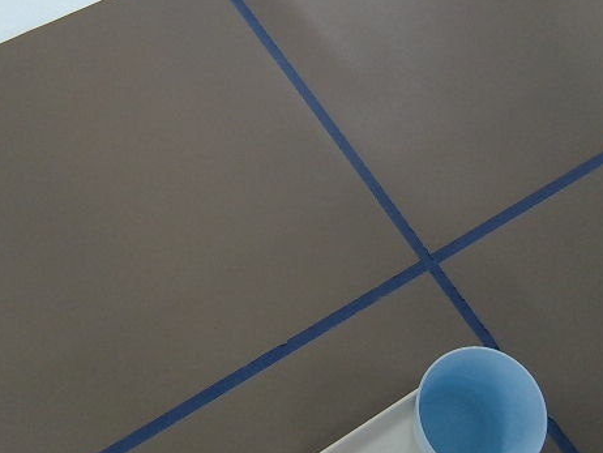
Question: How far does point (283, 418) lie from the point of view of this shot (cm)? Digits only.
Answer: 44.0

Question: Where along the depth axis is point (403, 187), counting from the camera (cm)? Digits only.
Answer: 51.6

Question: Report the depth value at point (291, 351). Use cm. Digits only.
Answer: 46.0

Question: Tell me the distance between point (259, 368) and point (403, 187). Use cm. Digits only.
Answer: 19.3

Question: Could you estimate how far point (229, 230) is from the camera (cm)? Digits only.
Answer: 50.2

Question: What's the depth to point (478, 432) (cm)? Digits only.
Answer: 42.8

